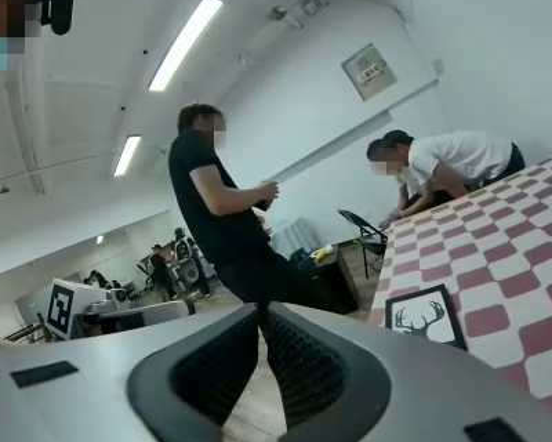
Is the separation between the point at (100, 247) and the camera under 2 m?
no
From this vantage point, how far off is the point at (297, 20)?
1.97 m
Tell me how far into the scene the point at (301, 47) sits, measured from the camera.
2.20 m
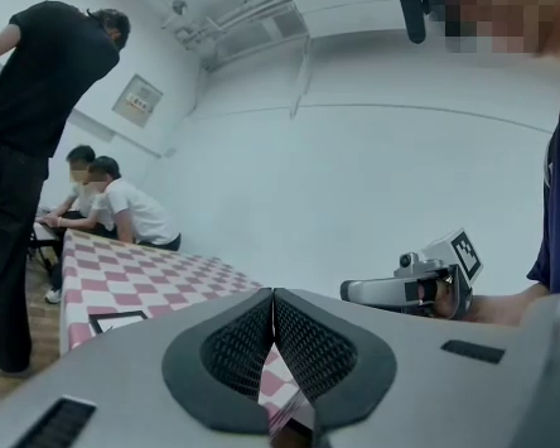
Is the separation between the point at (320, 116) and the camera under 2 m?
yes
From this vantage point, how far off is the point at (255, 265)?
1.26 m
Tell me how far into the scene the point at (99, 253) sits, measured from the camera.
0.60 m
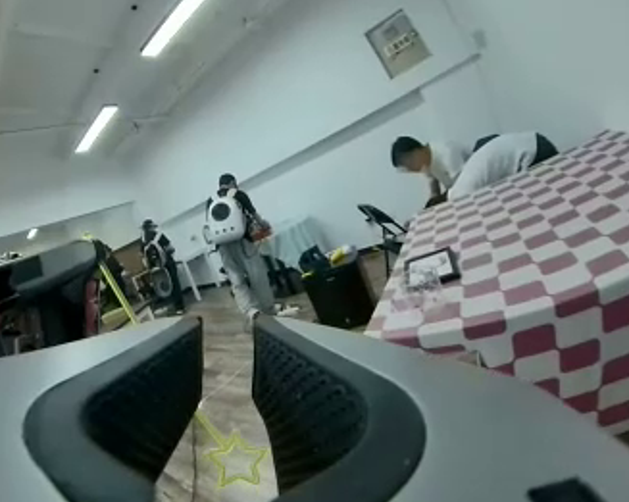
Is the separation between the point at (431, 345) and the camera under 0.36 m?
no
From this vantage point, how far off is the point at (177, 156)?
4.19 m
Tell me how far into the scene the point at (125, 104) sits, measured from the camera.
3.25 m
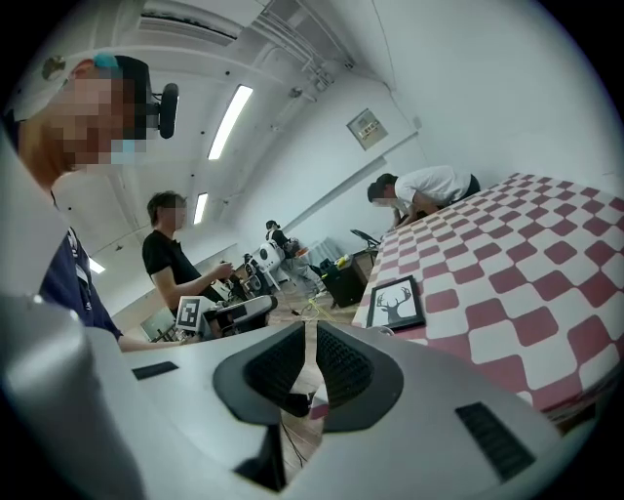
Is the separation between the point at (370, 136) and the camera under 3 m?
yes
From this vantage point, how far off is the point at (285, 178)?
3.06 m
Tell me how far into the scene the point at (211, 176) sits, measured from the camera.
2.77 m
